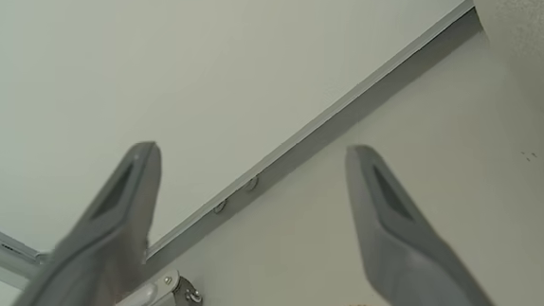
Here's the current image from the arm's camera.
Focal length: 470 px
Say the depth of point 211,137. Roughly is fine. Approximately 83cm
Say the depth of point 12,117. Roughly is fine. Approximately 74cm
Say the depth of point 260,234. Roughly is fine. Approximately 88cm
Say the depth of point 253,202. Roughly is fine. Approximately 95cm
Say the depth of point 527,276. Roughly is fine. Approximately 54cm
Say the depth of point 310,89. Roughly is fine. Approximately 79cm
